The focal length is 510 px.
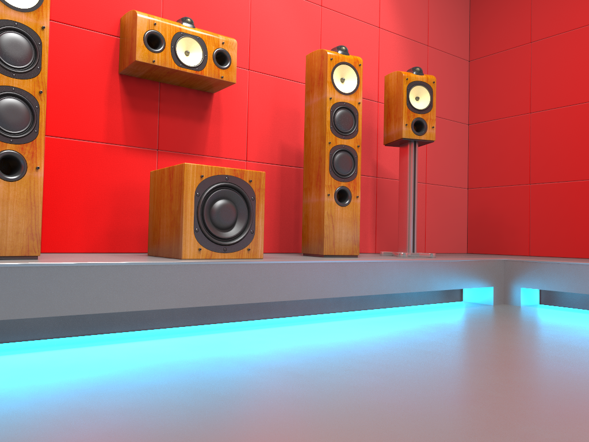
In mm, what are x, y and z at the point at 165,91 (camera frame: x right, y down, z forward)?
(-632, -635, 2496)

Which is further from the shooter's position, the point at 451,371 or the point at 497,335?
the point at 497,335

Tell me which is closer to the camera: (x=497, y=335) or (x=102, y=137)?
(x=497, y=335)

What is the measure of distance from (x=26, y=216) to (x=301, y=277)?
982 mm

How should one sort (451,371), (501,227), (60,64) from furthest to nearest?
1. (501,227)
2. (60,64)
3. (451,371)

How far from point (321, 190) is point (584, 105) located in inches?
79.3

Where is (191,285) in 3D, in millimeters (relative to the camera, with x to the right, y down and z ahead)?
(-346, 217, 1711)

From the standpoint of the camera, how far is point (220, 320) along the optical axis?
6.56 feet

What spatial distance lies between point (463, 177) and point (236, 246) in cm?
249

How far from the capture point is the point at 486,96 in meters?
3.86

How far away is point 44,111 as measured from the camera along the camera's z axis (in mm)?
1684

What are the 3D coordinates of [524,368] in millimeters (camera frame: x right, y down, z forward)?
(626, 400, 1389)

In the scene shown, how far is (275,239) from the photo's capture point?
287 centimetres

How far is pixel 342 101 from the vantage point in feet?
8.15

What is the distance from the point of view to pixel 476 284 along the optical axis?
2672mm

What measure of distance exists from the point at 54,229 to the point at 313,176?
1.21m

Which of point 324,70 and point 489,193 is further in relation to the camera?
point 489,193

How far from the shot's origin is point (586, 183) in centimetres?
325

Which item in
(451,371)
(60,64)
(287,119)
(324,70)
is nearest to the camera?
(451,371)

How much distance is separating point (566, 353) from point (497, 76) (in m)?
2.74

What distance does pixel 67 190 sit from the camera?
2.22 metres

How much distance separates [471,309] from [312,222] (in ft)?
3.03

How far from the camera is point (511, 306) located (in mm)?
2731
